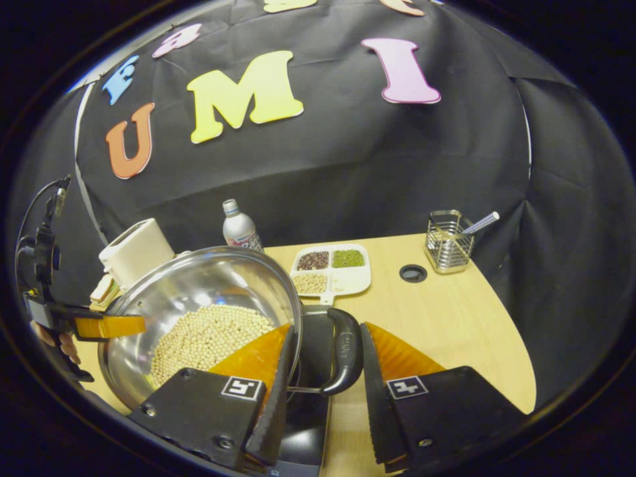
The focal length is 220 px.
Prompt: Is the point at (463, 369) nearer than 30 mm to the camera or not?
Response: No.

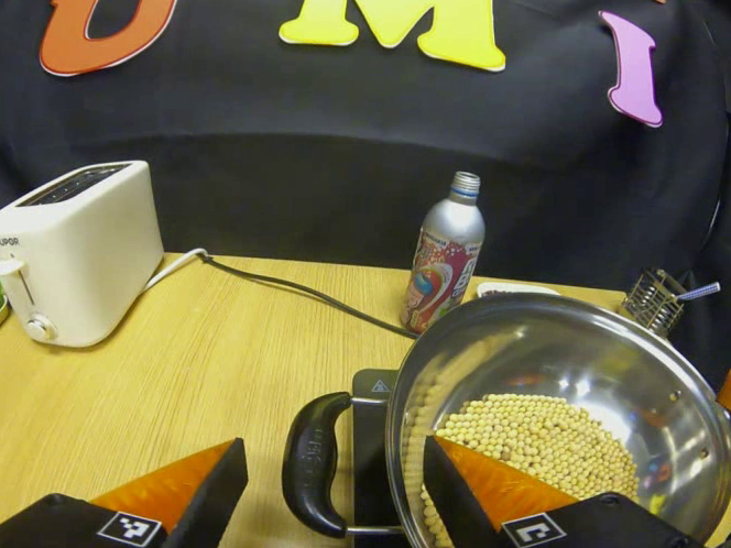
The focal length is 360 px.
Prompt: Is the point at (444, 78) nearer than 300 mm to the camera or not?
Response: No.

